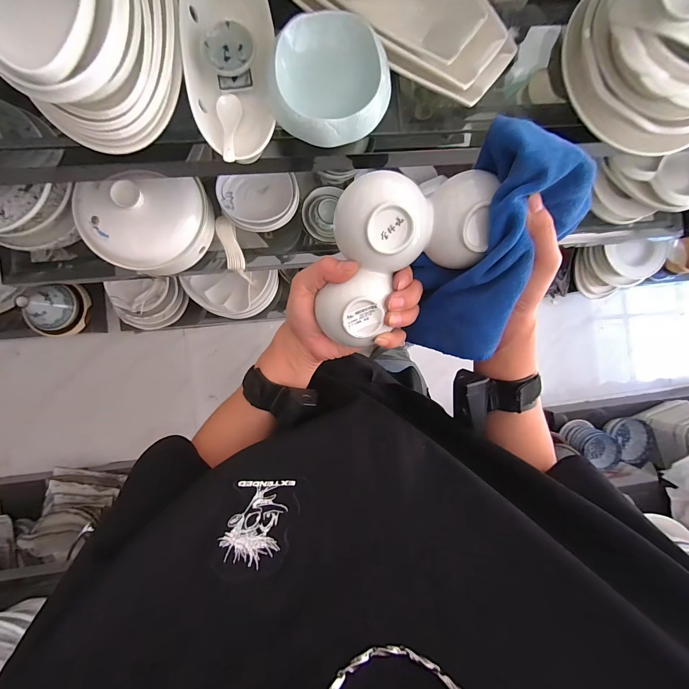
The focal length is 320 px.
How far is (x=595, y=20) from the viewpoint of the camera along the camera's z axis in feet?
1.695

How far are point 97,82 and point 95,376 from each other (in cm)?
139.0

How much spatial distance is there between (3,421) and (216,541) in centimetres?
189.7

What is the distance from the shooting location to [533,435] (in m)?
0.346

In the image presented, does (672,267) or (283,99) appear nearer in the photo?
(283,99)

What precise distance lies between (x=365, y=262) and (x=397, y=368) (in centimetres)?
46.4

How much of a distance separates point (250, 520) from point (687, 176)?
136.8cm

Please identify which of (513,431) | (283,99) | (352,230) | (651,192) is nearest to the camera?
(352,230)

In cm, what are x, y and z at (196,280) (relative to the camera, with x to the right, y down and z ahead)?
(-56.1, -24.2, 120.0)

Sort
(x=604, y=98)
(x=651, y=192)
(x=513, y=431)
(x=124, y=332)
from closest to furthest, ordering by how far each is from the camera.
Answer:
1. (x=513, y=431)
2. (x=604, y=98)
3. (x=651, y=192)
4. (x=124, y=332)

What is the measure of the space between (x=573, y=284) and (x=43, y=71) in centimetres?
184.3

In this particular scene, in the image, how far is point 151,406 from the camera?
151.7 cm

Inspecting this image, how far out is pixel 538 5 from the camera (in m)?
0.863

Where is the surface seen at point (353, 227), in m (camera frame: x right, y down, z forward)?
(0.008, -0.097, 0.263)

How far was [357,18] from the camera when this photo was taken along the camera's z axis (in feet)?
1.512

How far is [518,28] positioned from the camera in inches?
35.83

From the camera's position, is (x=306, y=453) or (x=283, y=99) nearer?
(x=306, y=453)

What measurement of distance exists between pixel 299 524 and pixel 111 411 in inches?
63.57

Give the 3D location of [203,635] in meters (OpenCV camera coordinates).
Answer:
(-0.077, 0.159, 0.173)

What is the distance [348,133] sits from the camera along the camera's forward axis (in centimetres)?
49.2

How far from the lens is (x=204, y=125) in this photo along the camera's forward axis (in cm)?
50.5

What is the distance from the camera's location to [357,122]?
48.7 cm
